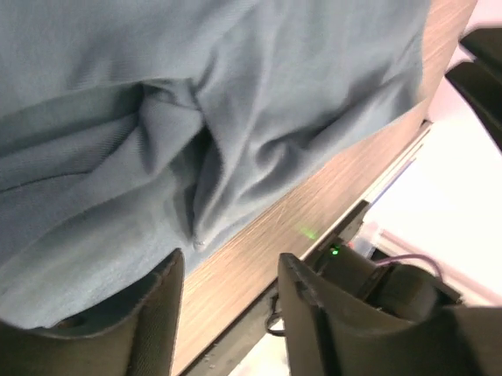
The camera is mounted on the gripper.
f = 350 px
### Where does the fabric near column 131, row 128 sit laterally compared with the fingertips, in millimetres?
left 33 millimetres

